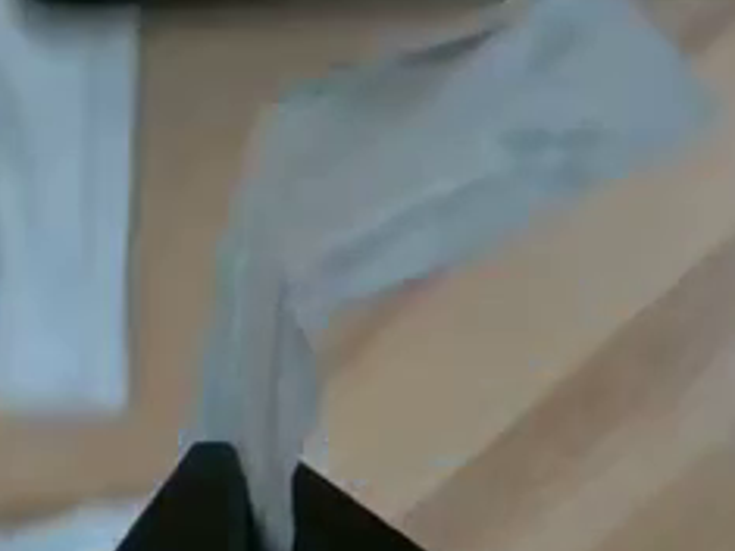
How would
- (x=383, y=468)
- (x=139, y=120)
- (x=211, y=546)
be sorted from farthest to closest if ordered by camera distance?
(x=383, y=468)
(x=139, y=120)
(x=211, y=546)

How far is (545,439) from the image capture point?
24.3 centimetres

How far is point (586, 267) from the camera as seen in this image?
23.1cm

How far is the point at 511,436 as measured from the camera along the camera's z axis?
0.239 m

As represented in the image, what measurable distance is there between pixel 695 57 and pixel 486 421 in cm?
8.6

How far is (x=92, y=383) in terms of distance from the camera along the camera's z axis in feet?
0.633

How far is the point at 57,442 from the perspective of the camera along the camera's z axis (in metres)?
0.197

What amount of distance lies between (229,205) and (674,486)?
135 millimetres

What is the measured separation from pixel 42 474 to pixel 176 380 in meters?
0.034

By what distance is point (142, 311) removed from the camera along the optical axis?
0.194 meters

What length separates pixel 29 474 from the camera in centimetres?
19.6

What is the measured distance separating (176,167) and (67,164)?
0.069ft

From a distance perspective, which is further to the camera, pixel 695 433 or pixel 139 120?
pixel 695 433

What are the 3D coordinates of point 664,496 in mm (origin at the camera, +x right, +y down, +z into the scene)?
(68, 53, 262)

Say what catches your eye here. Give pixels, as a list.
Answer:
- long pale wrapped strip (442, 151)

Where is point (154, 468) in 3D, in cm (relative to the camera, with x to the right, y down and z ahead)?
(-4.4, 4.0, 20.7)

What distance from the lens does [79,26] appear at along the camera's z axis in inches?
6.76

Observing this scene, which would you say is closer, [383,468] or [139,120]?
[139,120]
